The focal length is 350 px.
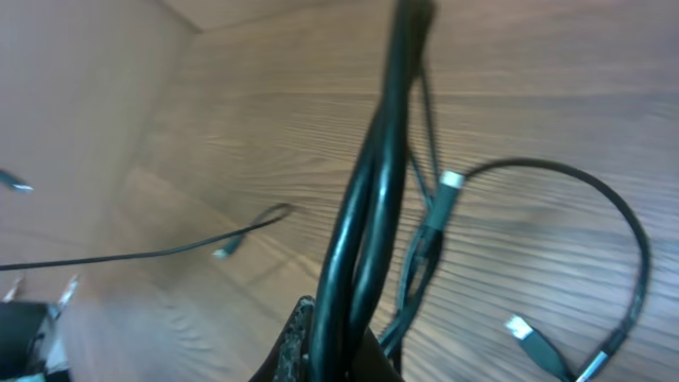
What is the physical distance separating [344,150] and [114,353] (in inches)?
22.10

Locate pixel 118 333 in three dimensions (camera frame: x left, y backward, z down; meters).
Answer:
(0.396, -0.619, 0.263)

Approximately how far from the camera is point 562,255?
0.245 metres

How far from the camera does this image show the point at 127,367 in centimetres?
56.3

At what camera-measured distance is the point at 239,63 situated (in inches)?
26.56

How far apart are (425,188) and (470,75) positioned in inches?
4.93

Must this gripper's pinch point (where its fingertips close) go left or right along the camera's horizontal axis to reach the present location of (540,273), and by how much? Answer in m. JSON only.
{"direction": "right", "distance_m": 0.149}

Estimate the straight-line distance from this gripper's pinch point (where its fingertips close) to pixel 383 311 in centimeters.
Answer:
23.3

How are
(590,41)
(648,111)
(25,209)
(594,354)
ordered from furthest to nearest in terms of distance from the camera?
(25,209), (590,41), (648,111), (594,354)

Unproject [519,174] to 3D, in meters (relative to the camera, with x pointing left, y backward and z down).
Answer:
(-0.150, -0.281, -0.012)

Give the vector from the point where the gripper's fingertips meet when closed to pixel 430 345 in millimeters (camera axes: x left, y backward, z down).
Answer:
(-77, -186, 93)

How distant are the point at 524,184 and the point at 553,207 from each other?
2.8cm

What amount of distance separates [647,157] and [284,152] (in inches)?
15.07

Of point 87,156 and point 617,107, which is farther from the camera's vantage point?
point 87,156

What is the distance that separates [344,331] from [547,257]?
237 mm

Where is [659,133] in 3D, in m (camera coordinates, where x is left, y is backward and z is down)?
(-0.221, -0.234, -0.038)

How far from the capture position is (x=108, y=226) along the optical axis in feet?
2.722

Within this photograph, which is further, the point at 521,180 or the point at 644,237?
the point at 521,180

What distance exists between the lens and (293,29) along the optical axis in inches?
23.15

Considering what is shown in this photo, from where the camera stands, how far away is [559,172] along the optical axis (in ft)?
0.865

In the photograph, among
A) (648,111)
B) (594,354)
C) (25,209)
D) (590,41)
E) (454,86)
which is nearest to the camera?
(594,354)

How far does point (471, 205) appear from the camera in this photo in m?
0.298

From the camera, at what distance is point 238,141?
576 mm

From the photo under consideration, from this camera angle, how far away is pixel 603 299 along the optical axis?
223 millimetres

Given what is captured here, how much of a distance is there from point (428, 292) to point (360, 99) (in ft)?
0.801

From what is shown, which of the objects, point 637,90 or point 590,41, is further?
point 590,41

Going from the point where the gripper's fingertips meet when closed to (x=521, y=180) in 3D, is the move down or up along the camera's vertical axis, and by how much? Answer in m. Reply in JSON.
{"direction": "up", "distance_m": 0.041}
